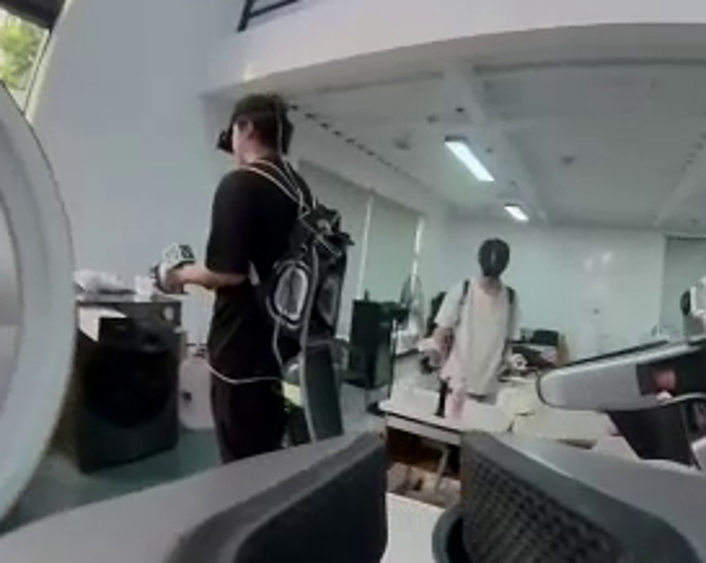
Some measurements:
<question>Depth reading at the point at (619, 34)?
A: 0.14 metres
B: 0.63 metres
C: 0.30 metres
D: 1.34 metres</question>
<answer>D: 1.34 metres</answer>
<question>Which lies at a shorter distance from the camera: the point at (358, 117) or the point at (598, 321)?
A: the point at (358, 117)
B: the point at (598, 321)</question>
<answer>A: the point at (358, 117)</answer>
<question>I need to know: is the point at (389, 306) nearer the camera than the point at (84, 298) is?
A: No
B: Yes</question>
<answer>A: No</answer>
